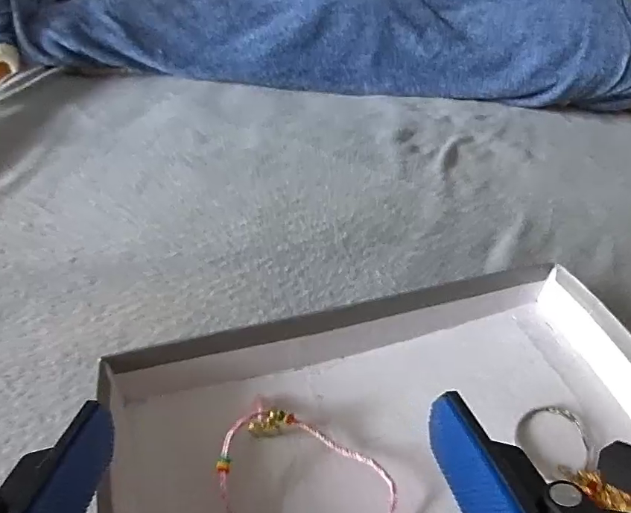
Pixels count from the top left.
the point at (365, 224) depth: 15 in.
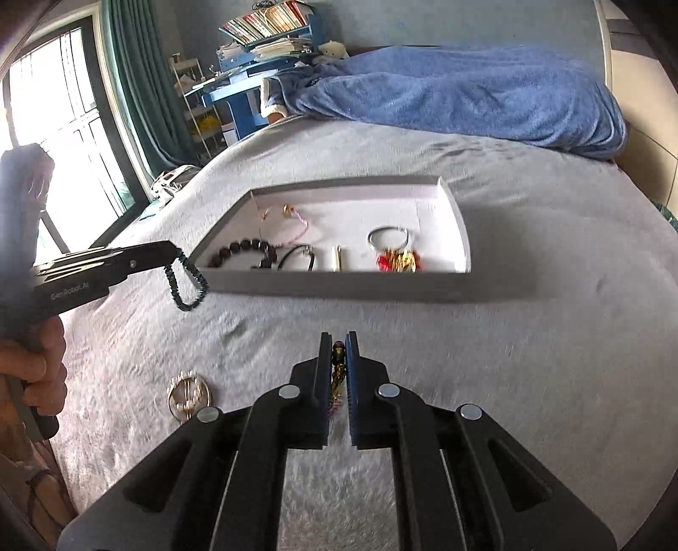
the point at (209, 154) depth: 72 in.
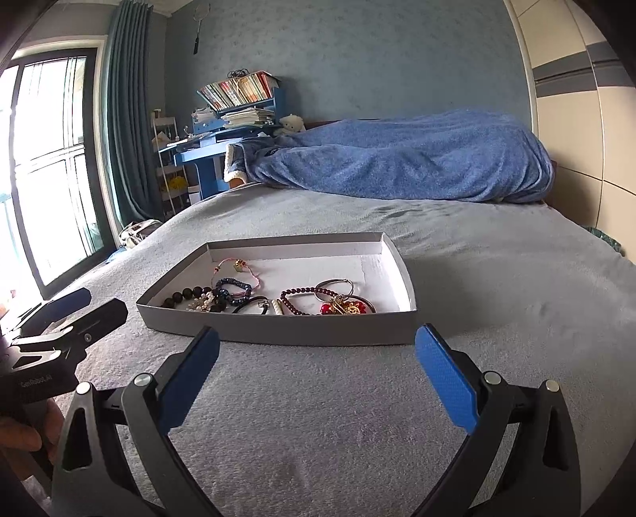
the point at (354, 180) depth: 34 in.
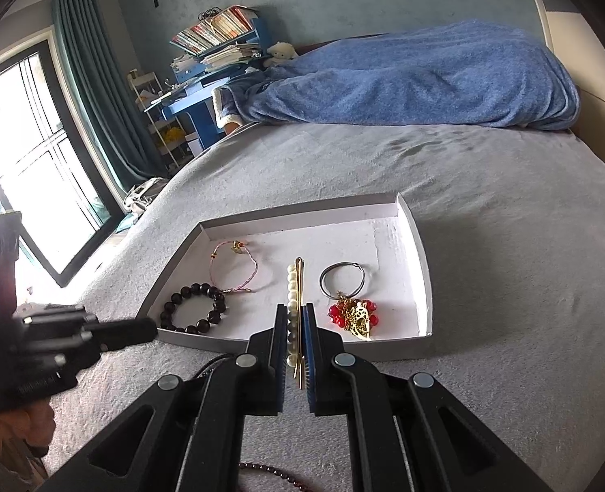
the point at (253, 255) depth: 12 in.
